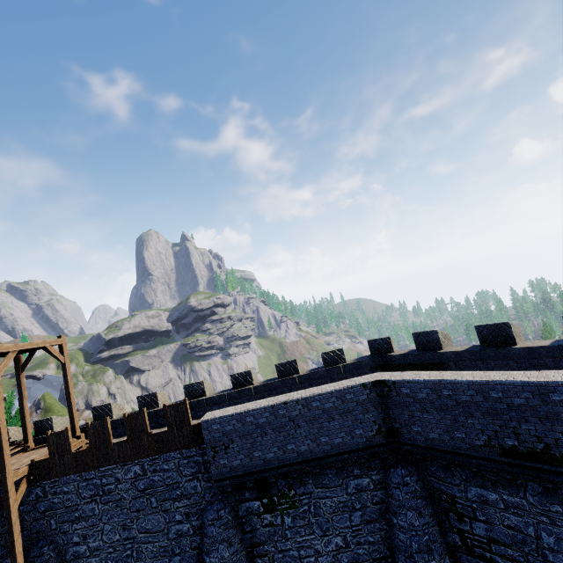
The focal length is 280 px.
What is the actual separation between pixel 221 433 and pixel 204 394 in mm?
4836

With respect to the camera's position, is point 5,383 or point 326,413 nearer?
point 326,413

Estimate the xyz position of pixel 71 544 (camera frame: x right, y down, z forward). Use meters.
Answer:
(-9.78, 12.24, 13.12)

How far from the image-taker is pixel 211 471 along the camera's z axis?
1248 centimetres

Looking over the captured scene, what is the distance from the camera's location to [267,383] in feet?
54.5

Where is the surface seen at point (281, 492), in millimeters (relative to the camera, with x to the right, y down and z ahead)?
(20, 9437, 12609)

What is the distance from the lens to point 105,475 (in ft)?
43.7

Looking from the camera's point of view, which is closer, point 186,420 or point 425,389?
point 425,389

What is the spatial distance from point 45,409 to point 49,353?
202ft

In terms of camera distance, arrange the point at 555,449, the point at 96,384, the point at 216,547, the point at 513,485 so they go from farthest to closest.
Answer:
1. the point at 96,384
2. the point at 216,547
3. the point at 513,485
4. the point at 555,449

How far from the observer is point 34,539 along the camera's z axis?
1327cm

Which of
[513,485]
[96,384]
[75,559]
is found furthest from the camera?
[96,384]

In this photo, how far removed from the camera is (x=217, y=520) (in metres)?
12.2

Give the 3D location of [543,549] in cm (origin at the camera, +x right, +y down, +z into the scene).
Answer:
(839, 859, 902)

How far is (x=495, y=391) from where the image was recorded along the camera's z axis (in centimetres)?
909

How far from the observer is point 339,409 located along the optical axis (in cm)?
1227

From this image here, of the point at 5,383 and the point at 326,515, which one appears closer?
the point at 326,515

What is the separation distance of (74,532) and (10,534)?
2.41 metres

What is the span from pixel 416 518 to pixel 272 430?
645 centimetres

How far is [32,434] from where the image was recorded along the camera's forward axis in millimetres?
27359

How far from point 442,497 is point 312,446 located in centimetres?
536

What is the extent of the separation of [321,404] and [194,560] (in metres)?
9.11

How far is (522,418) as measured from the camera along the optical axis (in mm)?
8648
